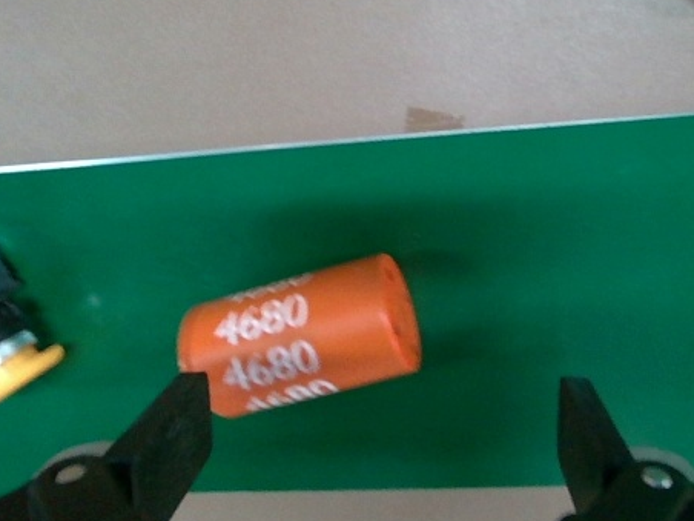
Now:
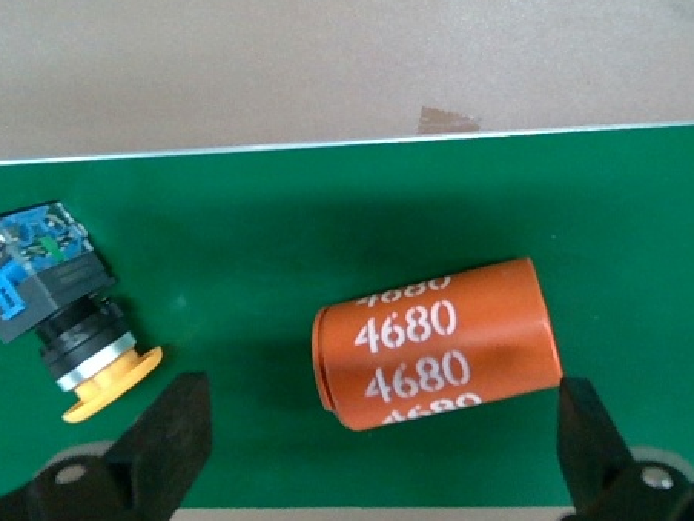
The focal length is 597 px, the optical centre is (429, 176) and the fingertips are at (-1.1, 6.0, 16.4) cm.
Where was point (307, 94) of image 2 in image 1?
[297, 98]
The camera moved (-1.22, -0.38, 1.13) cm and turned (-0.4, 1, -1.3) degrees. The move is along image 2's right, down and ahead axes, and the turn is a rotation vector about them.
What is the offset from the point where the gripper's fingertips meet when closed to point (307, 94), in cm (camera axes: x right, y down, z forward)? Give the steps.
Same point in image 1: (297, 98)
Lens distortion: small
Corrected for the turn = (297, 98) rotated by (0.4, -1, 1.3) degrees = (288, 90)
Disparity in x = 288 - 307 = -19 px
Pixels from centre = 288 - 429 = -141 px
Depth = (focal length * move right - pixels from centre * move ahead) / disparity = (597 * (-1.22) - (-141) * 1.13) / (-19) = (-728.34 - (-159.33)) / (-19) = -569.01 / (-19) = 29.9 cm
Right of the camera = (x - centre x) * depth / focal length = (307 - 429) * 29.9 / 597 = -6.1 cm
Down from the camera = (y - centre y) * depth / focal length = (94 - 176) * 29.9 / 597 = -4.1 cm
Offset = (right, down, depth) - fingertips = (-6.1, -4.1, 29.9) - (-1.1, 6.0, 16.4) = (-5.0, -10.1, 13.5) cm
Would closing now pinch that exact spot? no
